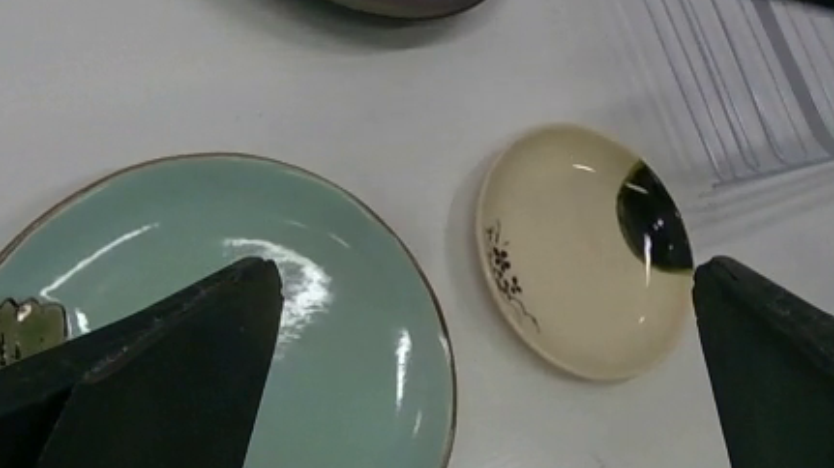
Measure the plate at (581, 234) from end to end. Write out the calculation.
Physical size ≈ 15.0 cm
Endpoints: (527, 136), (643, 370)
Apparent size = √((643 − 527)² + (370 − 136)²) = 261 px
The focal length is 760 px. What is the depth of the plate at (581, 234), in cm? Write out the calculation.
Depth = focal length × physical size / apparent size = 760 × 15.0 / 261 = 43.7 cm
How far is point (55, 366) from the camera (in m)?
0.090
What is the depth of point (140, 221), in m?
0.313
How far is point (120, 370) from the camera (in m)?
0.091
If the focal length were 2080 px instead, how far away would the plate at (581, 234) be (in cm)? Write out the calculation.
Depth = focal length × physical size / apparent size = 2080 × 15.0 / 261 = 119.5 cm
